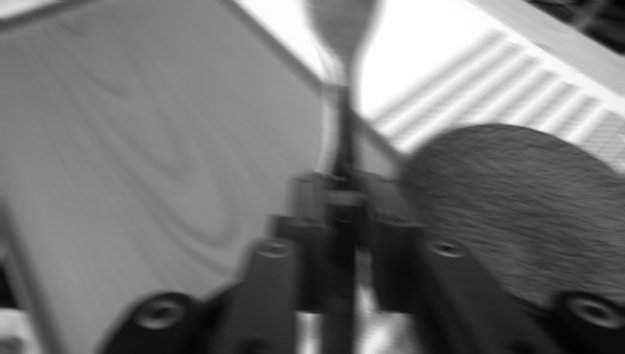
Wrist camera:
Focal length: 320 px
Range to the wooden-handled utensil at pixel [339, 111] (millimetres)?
Depth: 102 millimetres.
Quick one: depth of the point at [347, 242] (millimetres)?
Approximately 93 millimetres.
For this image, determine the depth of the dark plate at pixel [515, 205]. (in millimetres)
Close to 245 millimetres.
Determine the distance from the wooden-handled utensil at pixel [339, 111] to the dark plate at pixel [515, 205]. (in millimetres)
Best guess: 210 millimetres.
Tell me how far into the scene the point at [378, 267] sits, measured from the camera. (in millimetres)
The point at [378, 267] sits about 79 millimetres away.
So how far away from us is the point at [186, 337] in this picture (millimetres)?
The camera is 51 millimetres from the point at [186, 337].
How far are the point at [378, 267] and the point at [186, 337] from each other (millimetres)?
Roughly 46 millimetres.
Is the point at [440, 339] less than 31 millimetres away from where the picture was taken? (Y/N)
N.
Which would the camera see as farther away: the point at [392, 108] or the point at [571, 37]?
The point at [571, 37] is more distant.
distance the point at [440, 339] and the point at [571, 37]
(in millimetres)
Best guess: 470 millimetres.
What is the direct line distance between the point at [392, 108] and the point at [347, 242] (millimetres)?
Estimated: 233 millimetres.
